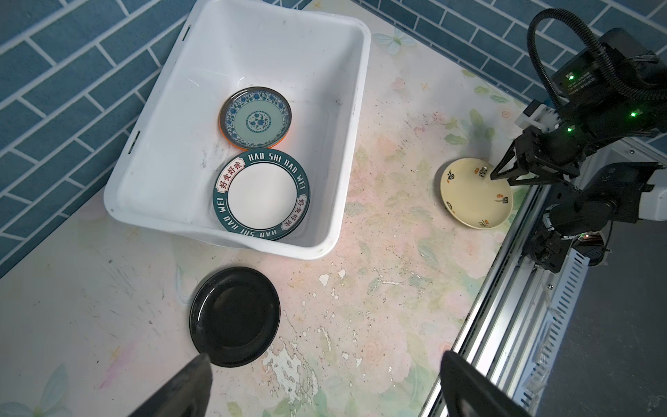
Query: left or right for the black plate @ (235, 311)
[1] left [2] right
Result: 1
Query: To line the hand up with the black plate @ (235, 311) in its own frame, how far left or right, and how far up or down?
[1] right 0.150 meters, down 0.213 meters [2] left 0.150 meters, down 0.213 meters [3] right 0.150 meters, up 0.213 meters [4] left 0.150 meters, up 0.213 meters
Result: 2
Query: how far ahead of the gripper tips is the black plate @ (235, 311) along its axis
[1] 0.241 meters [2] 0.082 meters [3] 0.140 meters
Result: 1
